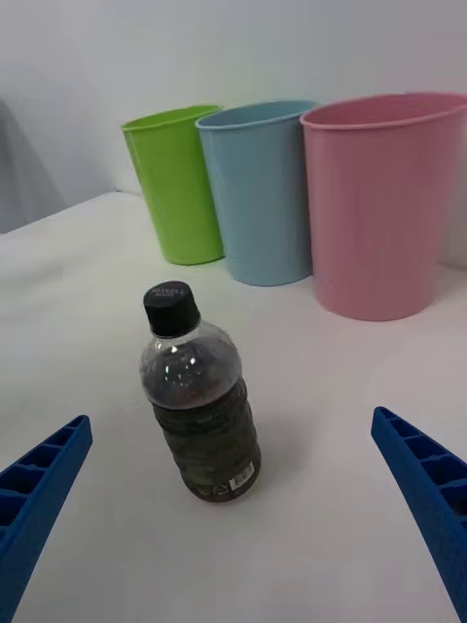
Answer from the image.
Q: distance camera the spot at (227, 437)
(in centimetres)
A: Approx. 26.3 cm.
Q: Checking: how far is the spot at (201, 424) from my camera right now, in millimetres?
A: Approx. 249 mm.
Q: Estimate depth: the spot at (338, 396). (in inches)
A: Approx. 14.8 in.
